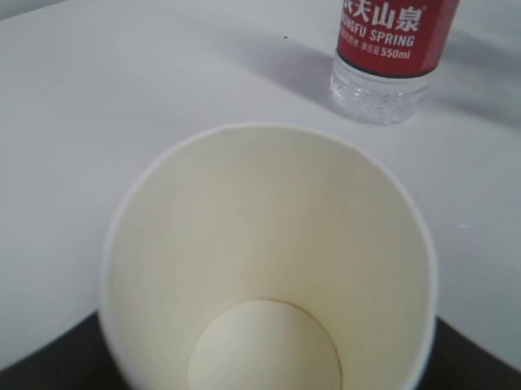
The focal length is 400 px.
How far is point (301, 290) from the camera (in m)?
0.141
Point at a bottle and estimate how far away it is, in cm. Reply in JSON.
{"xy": [391, 40], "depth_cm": 19.8}
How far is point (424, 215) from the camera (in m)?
0.189
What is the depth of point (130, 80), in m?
0.272
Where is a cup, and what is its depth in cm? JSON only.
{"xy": [270, 259], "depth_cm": 13.4}
